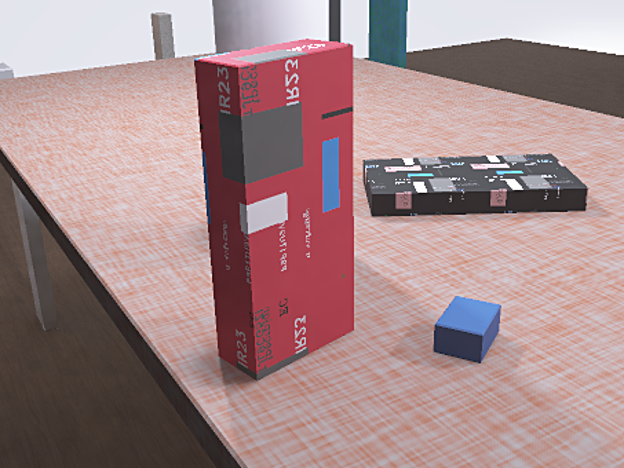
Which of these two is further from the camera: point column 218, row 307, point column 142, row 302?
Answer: point column 142, row 302
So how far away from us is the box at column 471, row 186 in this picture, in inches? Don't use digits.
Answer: twenty-eight inches
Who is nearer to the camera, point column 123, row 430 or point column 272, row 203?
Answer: point column 272, row 203
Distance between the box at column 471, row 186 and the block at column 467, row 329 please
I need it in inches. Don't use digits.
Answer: ten inches
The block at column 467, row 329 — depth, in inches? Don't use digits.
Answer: eighteen inches
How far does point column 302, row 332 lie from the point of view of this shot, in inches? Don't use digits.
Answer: eighteen inches
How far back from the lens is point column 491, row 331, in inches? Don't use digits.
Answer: nineteen inches
